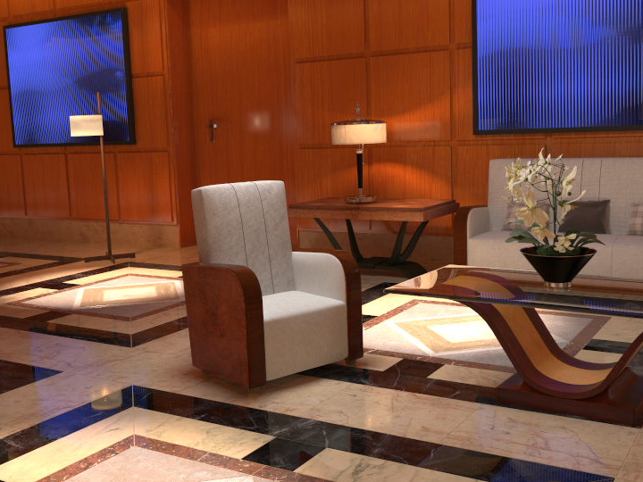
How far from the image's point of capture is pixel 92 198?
908 cm

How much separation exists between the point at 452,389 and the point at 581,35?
3.49m

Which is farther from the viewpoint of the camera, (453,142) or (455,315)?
(453,142)

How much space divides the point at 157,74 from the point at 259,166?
4.82 feet

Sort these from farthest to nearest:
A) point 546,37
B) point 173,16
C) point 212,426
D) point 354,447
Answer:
1. point 173,16
2. point 546,37
3. point 212,426
4. point 354,447

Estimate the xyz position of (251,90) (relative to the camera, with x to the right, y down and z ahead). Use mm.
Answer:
(-727, -1558, 8165)

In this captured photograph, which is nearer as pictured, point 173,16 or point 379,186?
point 379,186

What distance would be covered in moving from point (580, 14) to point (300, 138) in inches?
108

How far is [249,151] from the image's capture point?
829 cm

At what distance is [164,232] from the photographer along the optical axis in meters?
8.64

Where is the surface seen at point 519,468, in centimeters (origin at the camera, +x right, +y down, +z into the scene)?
(71, 82, 287)

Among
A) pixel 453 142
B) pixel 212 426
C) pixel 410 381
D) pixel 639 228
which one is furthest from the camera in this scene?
pixel 453 142

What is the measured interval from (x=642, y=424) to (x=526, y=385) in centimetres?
49

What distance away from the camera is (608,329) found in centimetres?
468

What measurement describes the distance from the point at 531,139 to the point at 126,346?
3.63 meters

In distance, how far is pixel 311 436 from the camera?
322 cm

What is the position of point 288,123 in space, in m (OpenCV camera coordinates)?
(-0.34, -1.19, 7.99)

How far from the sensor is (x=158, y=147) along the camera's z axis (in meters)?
8.47

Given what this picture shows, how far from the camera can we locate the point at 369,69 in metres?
7.05

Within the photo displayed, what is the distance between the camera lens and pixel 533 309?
3871 millimetres

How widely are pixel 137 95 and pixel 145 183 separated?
3.10 ft

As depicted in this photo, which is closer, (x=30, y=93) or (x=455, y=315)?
(x=455, y=315)

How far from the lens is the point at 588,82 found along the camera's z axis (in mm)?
6037
